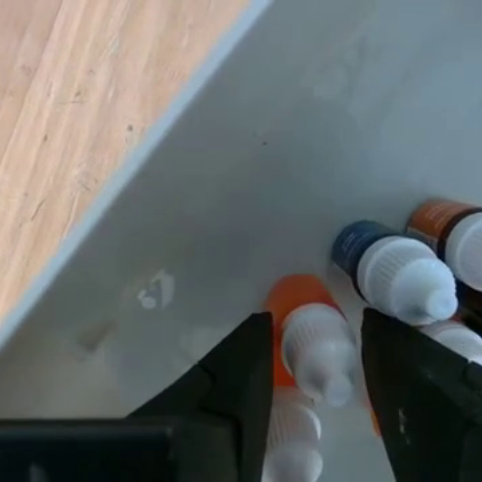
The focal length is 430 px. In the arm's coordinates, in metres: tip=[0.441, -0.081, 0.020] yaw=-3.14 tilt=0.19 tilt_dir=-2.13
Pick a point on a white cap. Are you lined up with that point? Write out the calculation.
White cap: pixel (319, 347)
Going straight down, the gripper lands at: (314, 320)
Gap right in the picture ≈ -0.003 m
Gap up in the picture ≈ 0.001 m
Picture right, in the arm's axes = (cos(yaw), sin(yaw)) = (cos(-3.14), sin(-3.14)) = (-1.000, -0.002)
Picture up, in the arm's axes = (-sin(yaw), cos(yaw)) = (0.002, -1.000)
Move = gap right × picture right + gap up × picture up = -0.003 × (-1.000, -0.002) + 0.001 × (0.002, -1.000) = (0.003, -0.001) m
Goal = tip + move = (0.441, -0.081) + (0.003, -0.001) = (0.444, -0.082) m
Length of the move = √(0.003² + (-0.001)²) = 0.003 m
Lined up (within 0.02 m)? 0.003 < 0.02, so yes
